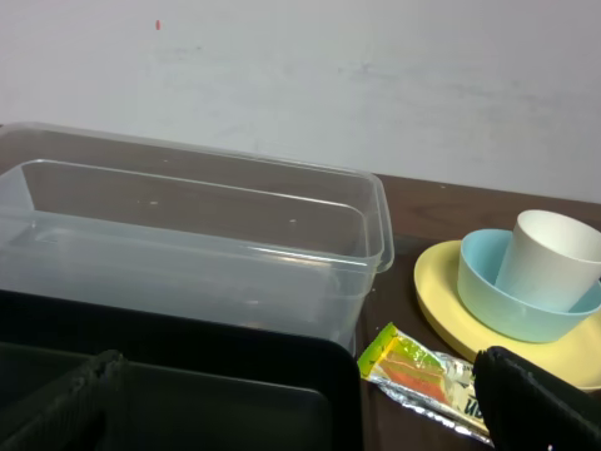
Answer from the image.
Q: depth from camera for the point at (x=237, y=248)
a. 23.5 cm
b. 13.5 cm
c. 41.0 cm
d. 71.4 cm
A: a. 23.5 cm
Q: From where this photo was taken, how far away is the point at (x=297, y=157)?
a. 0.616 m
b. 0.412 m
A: a. 0.616 m
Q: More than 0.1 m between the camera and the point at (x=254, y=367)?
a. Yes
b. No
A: a. Yes
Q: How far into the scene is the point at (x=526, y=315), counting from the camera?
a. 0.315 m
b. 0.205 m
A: a. 0.315 m
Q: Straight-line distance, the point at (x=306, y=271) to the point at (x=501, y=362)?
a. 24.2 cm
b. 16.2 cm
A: b. 16.2 cm
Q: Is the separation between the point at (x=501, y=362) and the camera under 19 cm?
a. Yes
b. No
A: a. Yes
